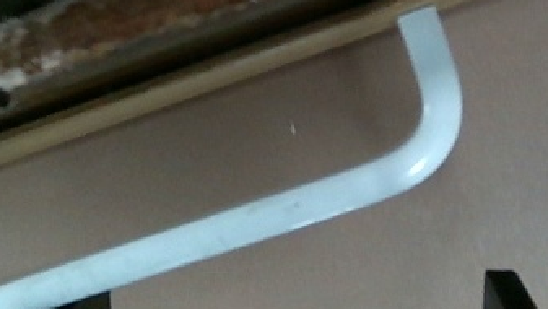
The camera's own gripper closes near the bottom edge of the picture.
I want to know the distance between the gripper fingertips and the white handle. about 7.1 cm
